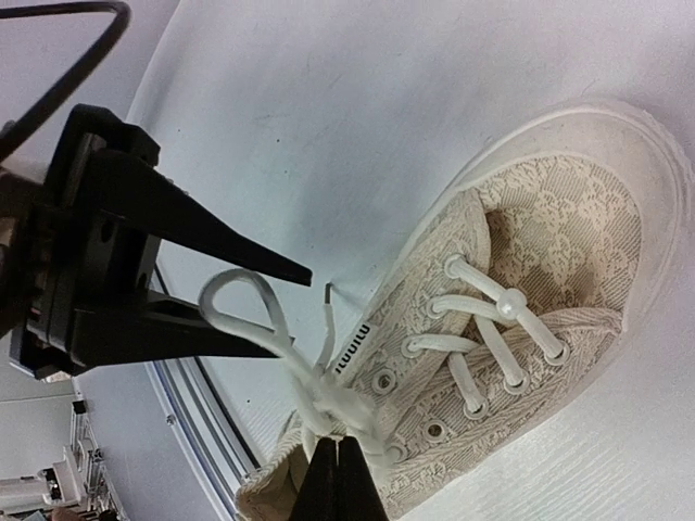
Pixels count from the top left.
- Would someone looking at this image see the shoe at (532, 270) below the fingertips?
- No.
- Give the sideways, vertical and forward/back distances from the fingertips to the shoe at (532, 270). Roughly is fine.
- 7 centimetres right; 3 centimetres up; 5 centimetres forward.
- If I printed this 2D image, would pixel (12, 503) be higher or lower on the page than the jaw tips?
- Lower.
